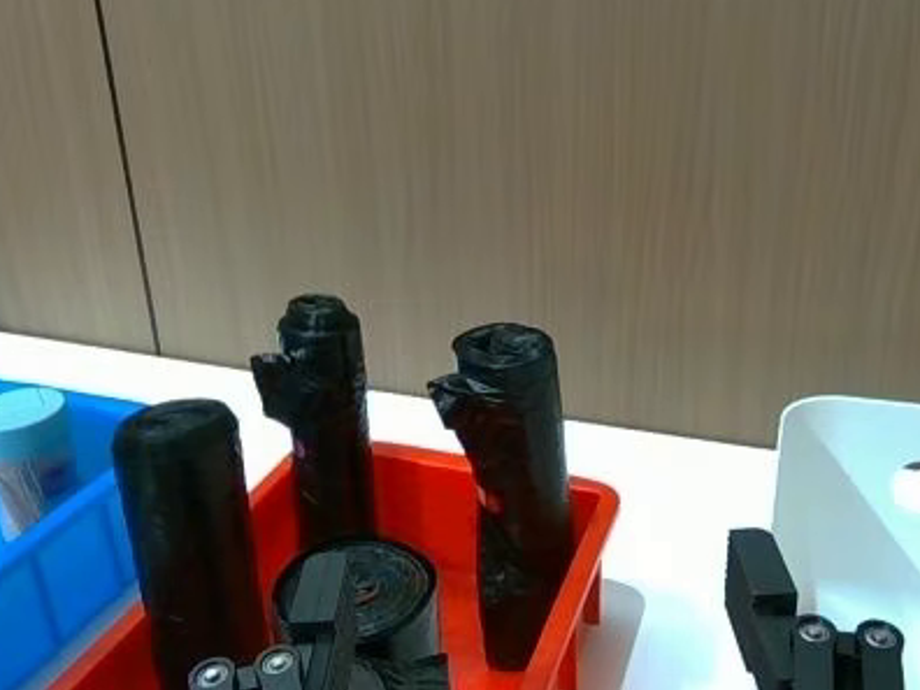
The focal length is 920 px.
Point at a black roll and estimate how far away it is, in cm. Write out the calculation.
Location: (180, 465)
Endpoints: (141, 597), (256, 579)
Apparent size = √((256 - 141)² + (597 - 579)²) = 116 px
Physical size ≈ 4.2 cm
Distance from the camera = focal length · physical size / apparent size = 920 · 4.2 / 116 = 33.3 cm
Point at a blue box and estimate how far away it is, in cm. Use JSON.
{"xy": [3, 605], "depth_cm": 40.6}
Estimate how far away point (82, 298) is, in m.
0.758
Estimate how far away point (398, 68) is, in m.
0.602
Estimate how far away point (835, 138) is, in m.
0.531
